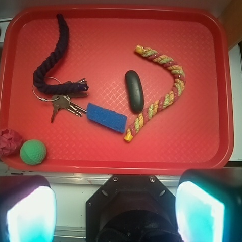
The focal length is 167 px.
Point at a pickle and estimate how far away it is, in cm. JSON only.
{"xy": [133, 90], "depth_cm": 27.8}
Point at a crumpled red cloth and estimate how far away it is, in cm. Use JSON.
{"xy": [6, 142], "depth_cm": 26.4}
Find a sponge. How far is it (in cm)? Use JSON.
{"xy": [106, 116], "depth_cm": 28.1}
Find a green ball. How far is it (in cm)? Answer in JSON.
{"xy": [33, 152], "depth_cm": 26.4}
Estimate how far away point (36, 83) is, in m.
0.28
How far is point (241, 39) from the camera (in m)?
0.27
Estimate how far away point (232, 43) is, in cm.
28.7
